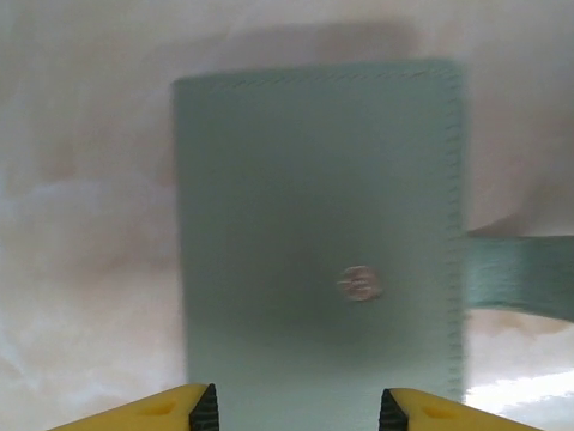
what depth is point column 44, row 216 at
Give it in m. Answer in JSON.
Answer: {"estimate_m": 0.141}
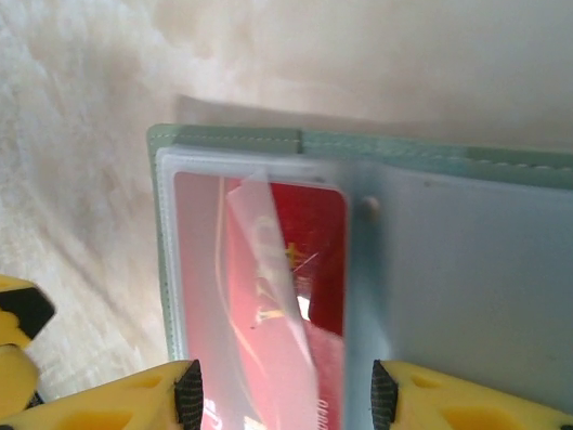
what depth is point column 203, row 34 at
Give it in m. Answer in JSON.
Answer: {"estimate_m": 0.127}
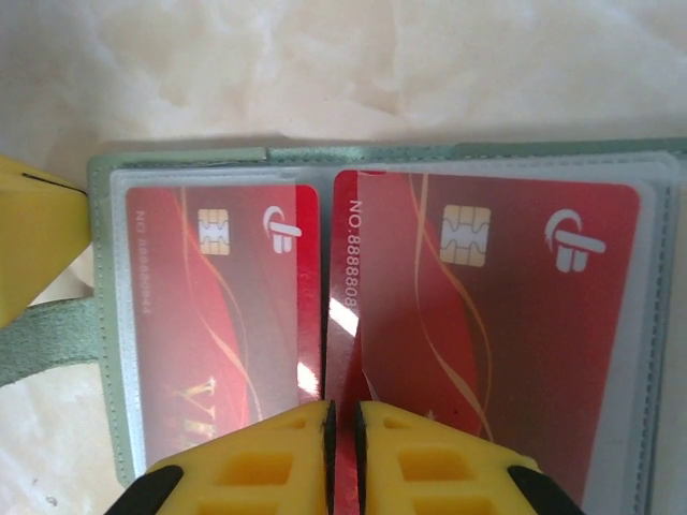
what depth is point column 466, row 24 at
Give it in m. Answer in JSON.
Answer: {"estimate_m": 0.086}
